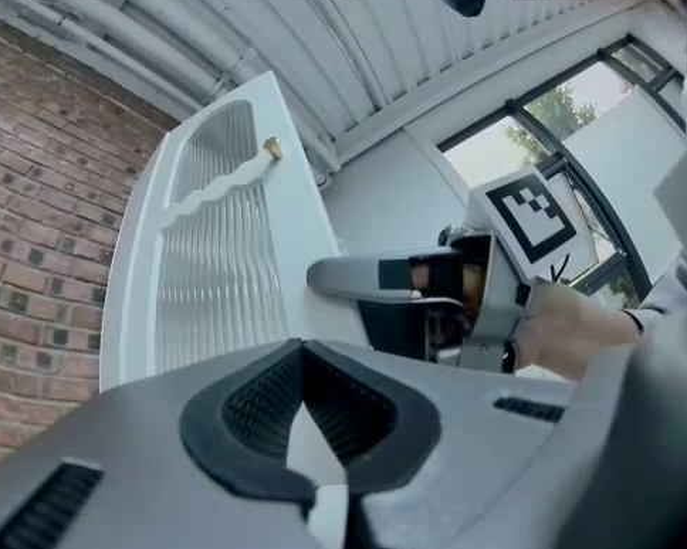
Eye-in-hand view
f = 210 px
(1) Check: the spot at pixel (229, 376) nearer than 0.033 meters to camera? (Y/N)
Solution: N
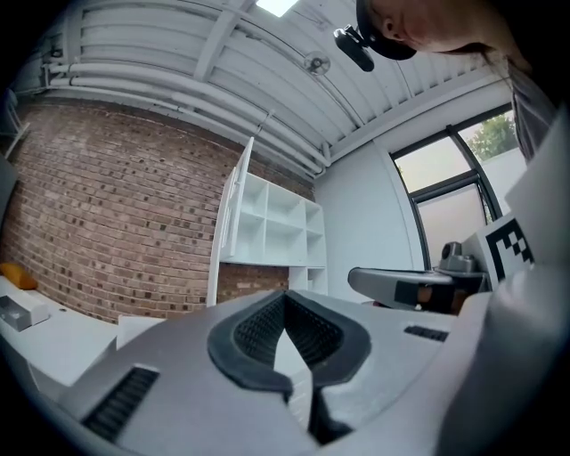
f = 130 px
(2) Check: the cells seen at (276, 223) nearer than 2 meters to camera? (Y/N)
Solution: Y
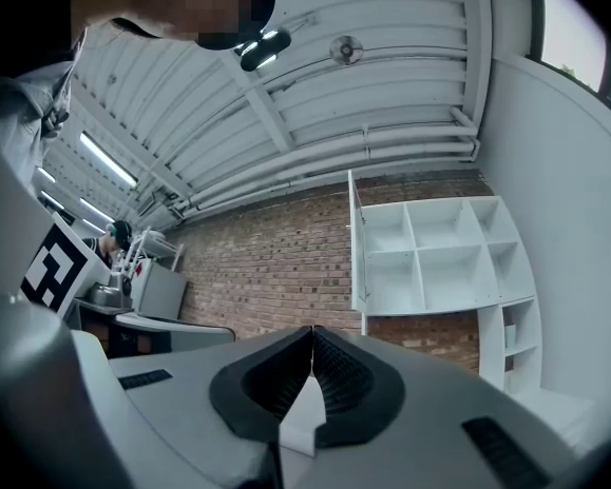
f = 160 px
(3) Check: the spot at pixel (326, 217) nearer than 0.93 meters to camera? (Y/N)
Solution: N
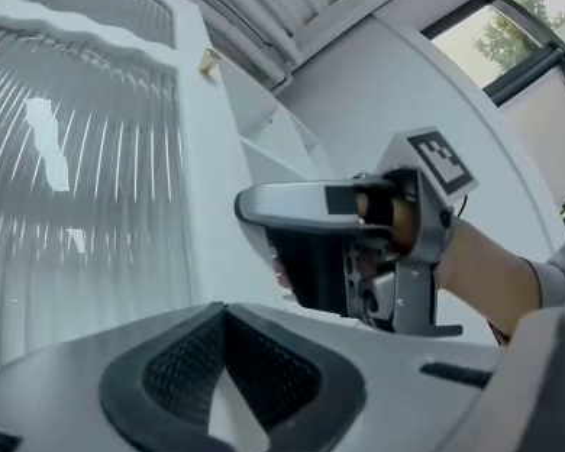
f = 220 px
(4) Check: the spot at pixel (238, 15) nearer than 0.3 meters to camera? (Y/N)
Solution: N
